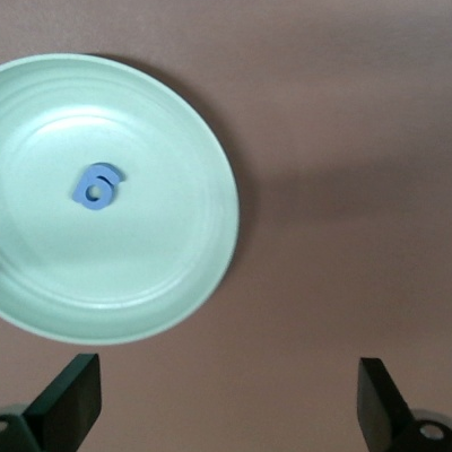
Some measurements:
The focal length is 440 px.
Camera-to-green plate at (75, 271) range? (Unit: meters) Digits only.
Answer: 0.320
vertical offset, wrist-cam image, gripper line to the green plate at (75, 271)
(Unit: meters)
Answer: up: 0.006
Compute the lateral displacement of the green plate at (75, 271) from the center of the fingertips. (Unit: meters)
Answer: left: 0.124
